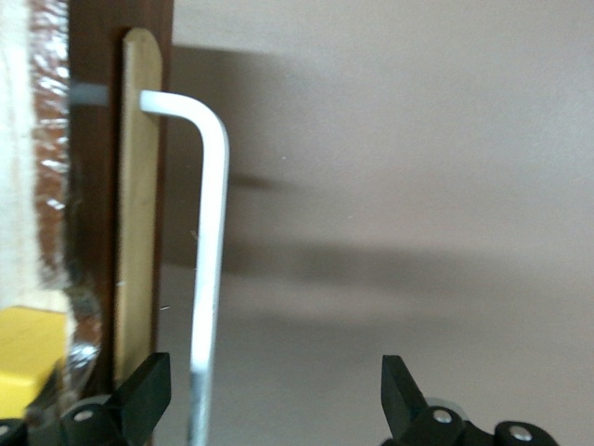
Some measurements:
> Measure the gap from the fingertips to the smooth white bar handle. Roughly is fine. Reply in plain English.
Something like 120 mm.
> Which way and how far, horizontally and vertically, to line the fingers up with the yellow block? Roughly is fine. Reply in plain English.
Just 96 mm to the left and 22 mm up.
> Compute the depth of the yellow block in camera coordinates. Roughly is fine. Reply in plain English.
Around 142 mm.
